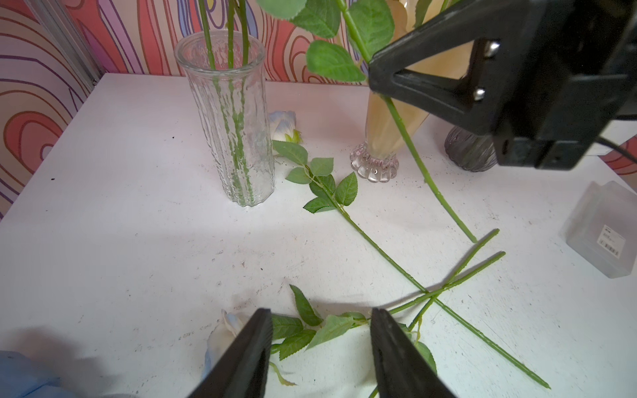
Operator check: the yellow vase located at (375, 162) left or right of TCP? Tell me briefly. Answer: right
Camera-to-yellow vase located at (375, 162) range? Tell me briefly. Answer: About 388 mm from the camera.
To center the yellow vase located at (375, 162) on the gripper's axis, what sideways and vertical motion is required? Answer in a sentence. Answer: It's 97 mm right and 39 mm down.
